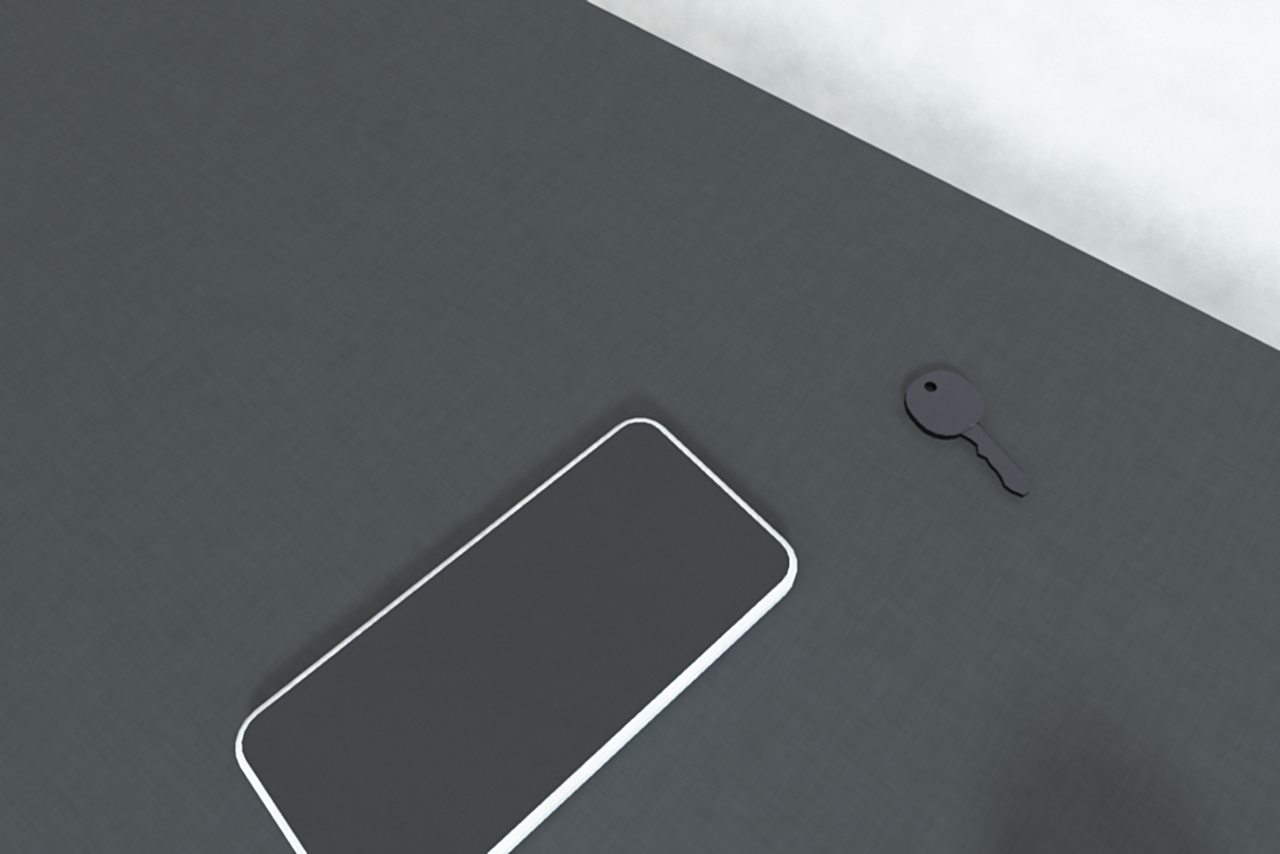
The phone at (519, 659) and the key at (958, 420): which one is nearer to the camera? the phone
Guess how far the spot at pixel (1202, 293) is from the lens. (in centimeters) 54.5 cm
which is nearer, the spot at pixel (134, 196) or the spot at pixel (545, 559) the spot at pixel (545, 559)
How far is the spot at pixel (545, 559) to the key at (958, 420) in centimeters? 13.4 cm
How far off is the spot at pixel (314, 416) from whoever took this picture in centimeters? 30.2 cm
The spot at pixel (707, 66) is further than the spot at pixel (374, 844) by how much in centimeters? 15.1 cm
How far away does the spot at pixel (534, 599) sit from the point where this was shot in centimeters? 26.0 cm
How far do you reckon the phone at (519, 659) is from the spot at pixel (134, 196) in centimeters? 24.0 cm
